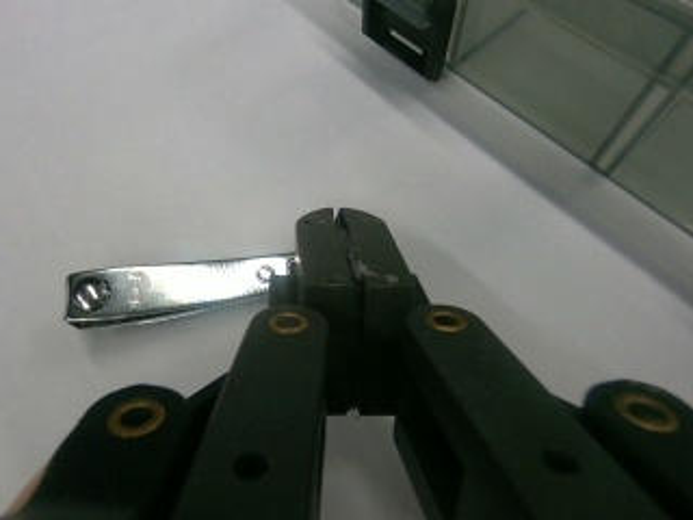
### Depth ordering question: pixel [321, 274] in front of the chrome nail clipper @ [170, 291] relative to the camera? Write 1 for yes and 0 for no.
1

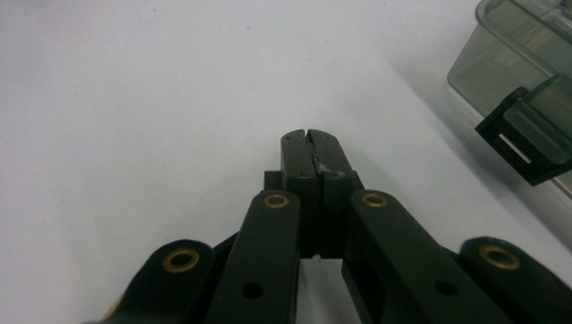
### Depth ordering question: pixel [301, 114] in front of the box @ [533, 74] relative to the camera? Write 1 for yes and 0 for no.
0

